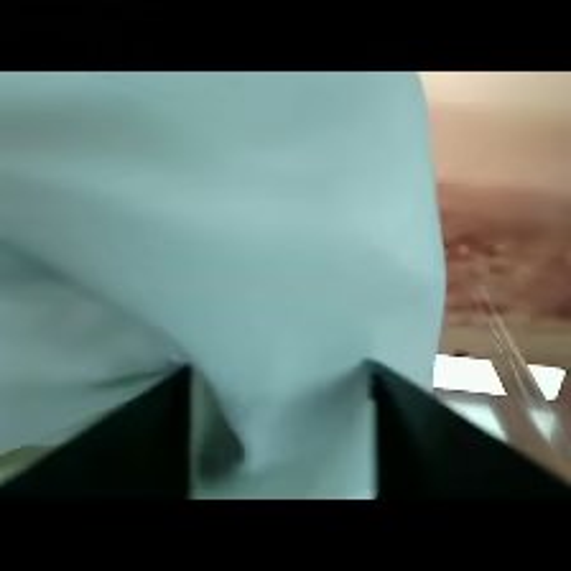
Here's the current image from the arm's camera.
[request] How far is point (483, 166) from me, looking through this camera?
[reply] 21.2 cm.
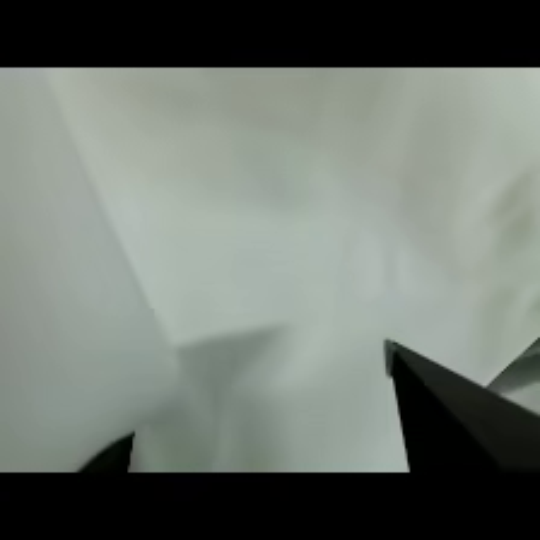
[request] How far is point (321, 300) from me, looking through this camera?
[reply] 19.9 cm.
